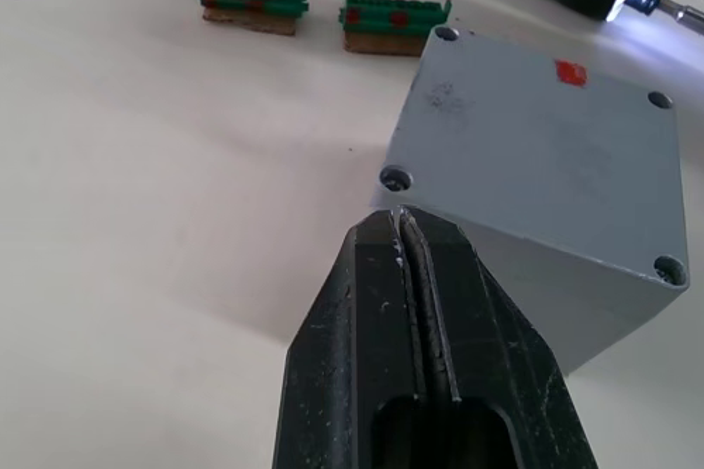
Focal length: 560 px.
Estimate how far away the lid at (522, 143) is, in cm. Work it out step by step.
True size ≈ 7.4 cm
Opposite edges: (404, 106), (682, 193)
Size in the image = √((682 − 404)² + (193 − 106)²) = 291 px
Depth = focal length × true size / size in the image = 560 × 7.4 / 291 = 14.2 cm
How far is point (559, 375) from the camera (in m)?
0.06
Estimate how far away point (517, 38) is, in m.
0.27
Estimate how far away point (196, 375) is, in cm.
15.5
